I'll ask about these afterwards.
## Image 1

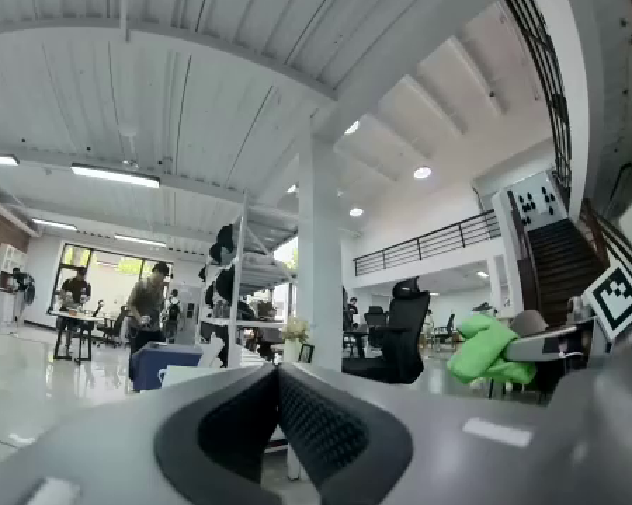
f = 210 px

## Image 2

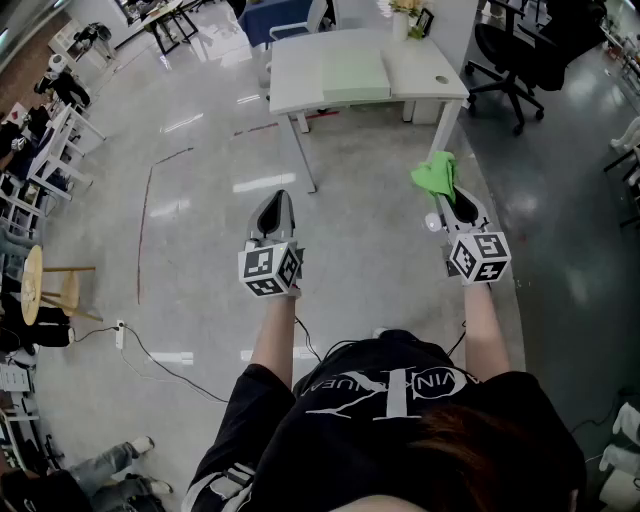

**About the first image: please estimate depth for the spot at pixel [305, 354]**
Approximately 1.21 meters

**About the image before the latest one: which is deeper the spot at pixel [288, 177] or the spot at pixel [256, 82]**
The spot at pixel [288, 177]

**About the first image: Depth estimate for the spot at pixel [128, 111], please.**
Approximately 1.41 meters

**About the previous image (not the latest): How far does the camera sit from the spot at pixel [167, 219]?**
Approximately 3.62 meters

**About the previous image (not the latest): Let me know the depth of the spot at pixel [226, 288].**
Approximately 1.28 meters

